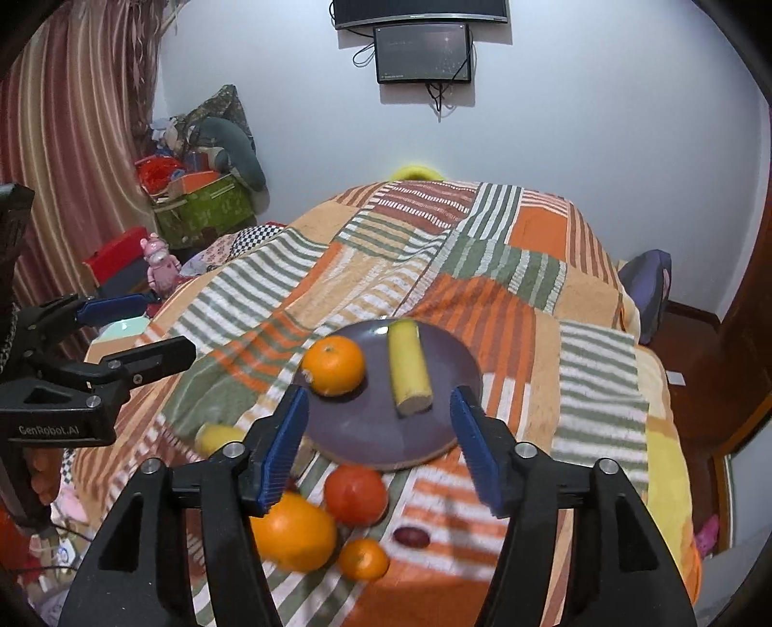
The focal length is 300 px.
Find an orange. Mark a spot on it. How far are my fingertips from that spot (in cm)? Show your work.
Where the fingertips would meet: pixel (379, 402), depth ≈ 12.9 cm
Orange: pixel (333, 364), depth ≈ 28.1 cm
Ahead = object depth - fingertip depth = 28.1 - 12.9 = 15.2 cm
Right of the fingertips ≈ -4.3 cm
Down from the fingertips ≈ 0.6 cm
Total distance = √(ahead² + right² + down²) = √(15.2² + (-4.3)² + 0.6²) = 15.8 cm
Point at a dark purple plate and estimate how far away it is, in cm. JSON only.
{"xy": [357, 427], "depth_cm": 27.1}
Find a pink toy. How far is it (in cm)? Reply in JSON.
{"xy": [164, 268], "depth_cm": 83.0}
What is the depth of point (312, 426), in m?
0.27
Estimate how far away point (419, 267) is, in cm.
44.3
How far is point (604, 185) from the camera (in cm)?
96.3
